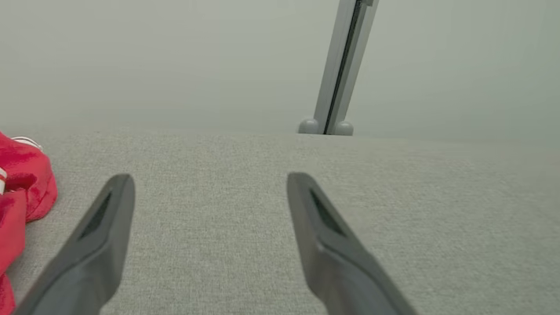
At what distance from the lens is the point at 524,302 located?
11.11 inches

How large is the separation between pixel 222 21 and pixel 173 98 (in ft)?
0.584

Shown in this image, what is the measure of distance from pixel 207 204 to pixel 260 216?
0.150 ft

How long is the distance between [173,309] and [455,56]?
759 mm

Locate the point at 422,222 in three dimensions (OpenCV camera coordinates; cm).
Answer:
(11.8, 5.5, 34.4)

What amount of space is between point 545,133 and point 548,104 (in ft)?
0.242

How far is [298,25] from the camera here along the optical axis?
28.42 inches

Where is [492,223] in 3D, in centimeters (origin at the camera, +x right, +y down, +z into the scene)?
(18.1, 5.7, 35.7)

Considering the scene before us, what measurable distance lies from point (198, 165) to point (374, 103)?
544 mm

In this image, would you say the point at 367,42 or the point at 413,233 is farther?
the point at 367,42

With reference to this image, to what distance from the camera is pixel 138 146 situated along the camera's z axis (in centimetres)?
39.8

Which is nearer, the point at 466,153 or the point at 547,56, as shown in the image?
the point at 466,153

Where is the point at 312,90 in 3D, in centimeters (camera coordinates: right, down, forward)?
(6.4, -13.5, 79.6)

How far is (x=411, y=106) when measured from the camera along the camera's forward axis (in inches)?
33.45

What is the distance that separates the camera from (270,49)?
73.6 centimetres

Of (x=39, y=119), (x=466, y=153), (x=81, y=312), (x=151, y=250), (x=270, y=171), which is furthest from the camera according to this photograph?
(x=39, y=119)

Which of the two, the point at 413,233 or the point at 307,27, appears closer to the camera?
the point at 413,233

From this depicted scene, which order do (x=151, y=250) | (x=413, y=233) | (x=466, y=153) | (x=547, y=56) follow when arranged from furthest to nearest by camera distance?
(x=547, y=56)
(x=466, y=153)
(x=413, y=233)
(x=151, y=250)

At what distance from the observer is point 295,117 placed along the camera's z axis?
82.3 cm

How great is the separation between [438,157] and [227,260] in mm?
309

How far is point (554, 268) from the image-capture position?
1.042ft

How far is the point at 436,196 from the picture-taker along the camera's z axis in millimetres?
383

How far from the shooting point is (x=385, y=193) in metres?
0.374
